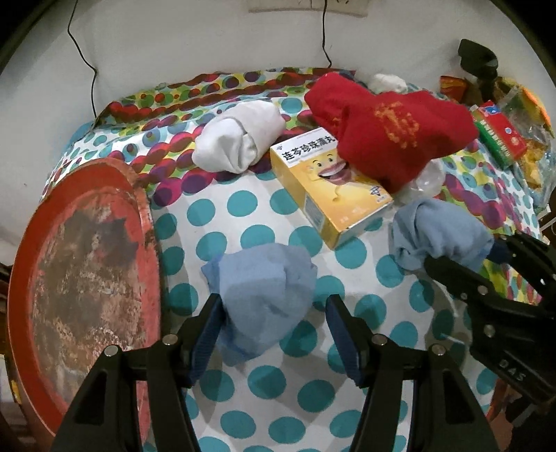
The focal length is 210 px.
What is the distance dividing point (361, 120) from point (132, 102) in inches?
13.56

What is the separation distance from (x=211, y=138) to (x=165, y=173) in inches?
3.19

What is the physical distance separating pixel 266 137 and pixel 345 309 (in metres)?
0.14

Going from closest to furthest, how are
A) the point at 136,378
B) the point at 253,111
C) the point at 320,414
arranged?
the point at 136,378 < the point at 320,414 < the point at 253,111

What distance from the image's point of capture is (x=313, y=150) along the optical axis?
0.15 metres

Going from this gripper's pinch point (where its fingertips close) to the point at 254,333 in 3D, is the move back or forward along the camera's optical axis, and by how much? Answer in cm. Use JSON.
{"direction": "back", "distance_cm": 1.9}

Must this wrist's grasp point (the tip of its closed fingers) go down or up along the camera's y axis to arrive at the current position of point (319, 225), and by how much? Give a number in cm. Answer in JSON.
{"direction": "up", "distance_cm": 4.5}

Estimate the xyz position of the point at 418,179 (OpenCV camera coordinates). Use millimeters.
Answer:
(107, -44, 127)

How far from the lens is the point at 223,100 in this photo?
23.7 cm

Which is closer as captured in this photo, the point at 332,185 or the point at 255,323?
the point at 255,323

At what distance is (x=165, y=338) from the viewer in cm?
7.3

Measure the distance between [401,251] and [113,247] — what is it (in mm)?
245

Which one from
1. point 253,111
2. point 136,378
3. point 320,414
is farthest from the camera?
point 253,111

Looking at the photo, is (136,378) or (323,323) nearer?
(136,378)

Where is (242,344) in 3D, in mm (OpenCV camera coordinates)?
(-19, 61, 113)

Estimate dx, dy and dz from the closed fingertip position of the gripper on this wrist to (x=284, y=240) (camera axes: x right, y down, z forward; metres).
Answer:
(0.008, -0.034, 0.023)

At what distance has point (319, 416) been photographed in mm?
103

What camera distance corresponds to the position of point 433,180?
133mm

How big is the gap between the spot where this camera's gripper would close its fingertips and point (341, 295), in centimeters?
4.6

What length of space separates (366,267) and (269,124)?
137 millimetres

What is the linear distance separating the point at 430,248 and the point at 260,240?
11.8cm

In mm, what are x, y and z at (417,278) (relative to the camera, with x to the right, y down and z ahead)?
(110, 30, 134)

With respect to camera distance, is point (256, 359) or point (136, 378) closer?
point (136, 378)

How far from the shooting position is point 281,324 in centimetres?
11.6

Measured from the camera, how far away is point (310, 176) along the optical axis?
13.8 centimetres

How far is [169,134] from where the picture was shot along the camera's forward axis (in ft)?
0.68

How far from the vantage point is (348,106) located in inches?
4.61
